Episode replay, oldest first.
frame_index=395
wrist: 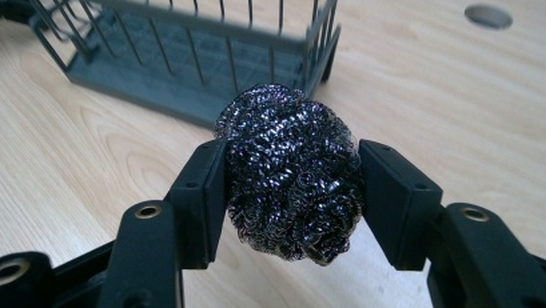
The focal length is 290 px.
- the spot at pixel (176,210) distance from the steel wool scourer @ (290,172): 1.4 inches.
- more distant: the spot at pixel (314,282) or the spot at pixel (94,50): The spot at pixel (94,50).
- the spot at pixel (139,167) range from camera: 8.7 inches.
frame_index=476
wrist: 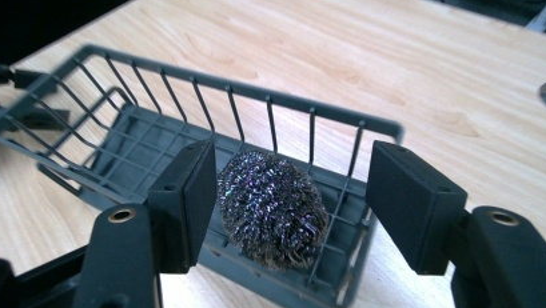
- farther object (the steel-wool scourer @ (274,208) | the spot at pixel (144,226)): The steel-wool scourer @ (274,208).
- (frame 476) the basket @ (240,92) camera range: 6.9 inches.
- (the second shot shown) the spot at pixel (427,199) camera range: 2.9 inches.
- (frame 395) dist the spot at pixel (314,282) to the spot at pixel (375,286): 1.4 inches.
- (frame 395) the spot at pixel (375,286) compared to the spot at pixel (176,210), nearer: The spot at pixel (176,210).
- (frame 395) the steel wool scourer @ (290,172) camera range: 3.5 inches.
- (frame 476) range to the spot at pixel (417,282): 7.7 inches.
